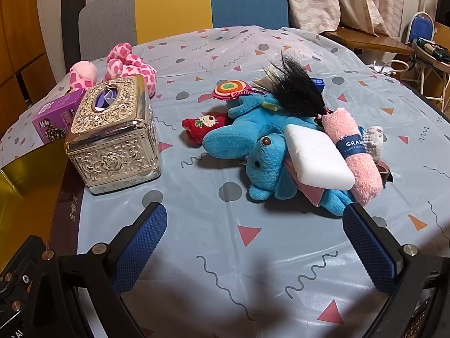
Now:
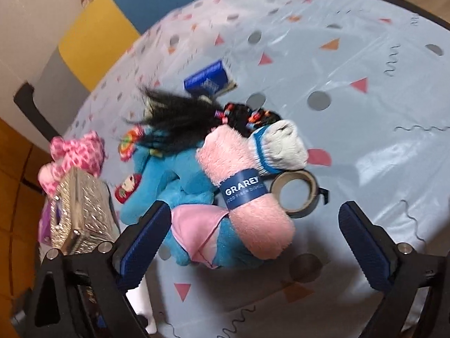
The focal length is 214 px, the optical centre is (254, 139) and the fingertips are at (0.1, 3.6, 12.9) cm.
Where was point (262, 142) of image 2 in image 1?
[365, 133]
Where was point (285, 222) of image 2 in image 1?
[379, 176]
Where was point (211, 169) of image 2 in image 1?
[337, 127]
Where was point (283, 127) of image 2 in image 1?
[379, 130]
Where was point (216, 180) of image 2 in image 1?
[341, 135]
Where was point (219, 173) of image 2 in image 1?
[344, 130]
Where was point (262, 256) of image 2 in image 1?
[363, 193]
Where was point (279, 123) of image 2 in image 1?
[378, 127]
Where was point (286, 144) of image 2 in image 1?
[378, 140]
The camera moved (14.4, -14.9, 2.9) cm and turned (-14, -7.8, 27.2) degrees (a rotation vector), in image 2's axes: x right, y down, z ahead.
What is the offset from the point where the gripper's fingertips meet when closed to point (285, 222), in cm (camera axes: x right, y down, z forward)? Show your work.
Match in image 1: (379, 176)
Lens distortion: large, but it mostly cancels out here
With the camera's turn undone = (379, 176) rotated by (14, 7.8, -27.2) degrees = (415, 50)
Parallax in y = 50 − 222 = -172 px
Pixels from centre = 50 − 139 = -89 px
Depth = (focal length × move down − pixels from centre × move ahead) / parallax = (214 × (-14.9) − (-89) × 2.9) / (-172) = (-3188.6 − (-258.1)) / (-172) = -2930.5 / (-172) = 17.0 cm
Right of the camera ≈ 2.7 cm
Down from the camera ≈ 7.0 cm
Offset = (right, down, depth) − fingertips = (2.7, 7.0, 17.0) − (0.1, 3.6, 12.9) = (2.6, 3.4, 4.1) cm
Between the fingers? no
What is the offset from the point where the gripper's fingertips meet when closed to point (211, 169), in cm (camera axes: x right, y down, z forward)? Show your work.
Match in image 1: (337, 127)
Lens distortion: small
With the camera's turn undone = (337, 127) rotated by (14, 7.8, -27.2) degrees = (349, 22)
Parallax in y = 22 − 169 = -147 px
Pixels from centre = 22 − 139 = -117 px
Depth = (focal length × move down − pixels from centre × move ahead) / parallax = (214 × (-14.9) − (-117) × 2.9) / (-147) = (-3188.6 − (-339.3)) / (-147) = -2849.3 / (-147) = 19.4 cm
Right of the camera = (x − centre x) × depth / focal length = (211 − 254) × 19.4 / 214 = -3.9 cm
Down from the camera = (y − centre y) × depth / focal length = (169 − 139) × 19.4 / 214 = 2.7 cm
Offset = (right, down, depth) − fingertips = (-3.9, 2.7, 19.4) − (0.1, 3.6, 12.9) = (-4.0, -0.9, 6.5) cm
Between the fingers? no
